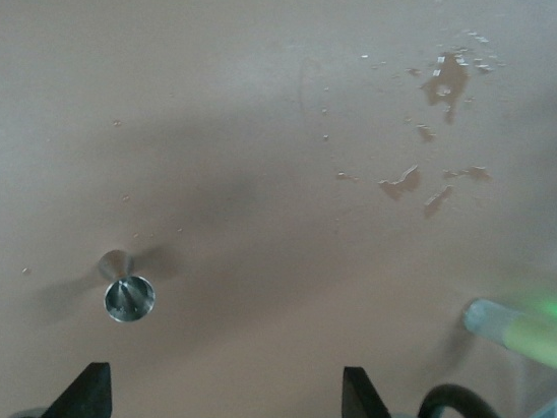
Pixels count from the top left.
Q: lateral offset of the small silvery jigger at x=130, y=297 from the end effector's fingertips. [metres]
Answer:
0.110 metres to the left
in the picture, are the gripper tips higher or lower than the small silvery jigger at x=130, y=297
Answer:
lower
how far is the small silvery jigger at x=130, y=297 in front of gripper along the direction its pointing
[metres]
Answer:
approx. 0.222 metres
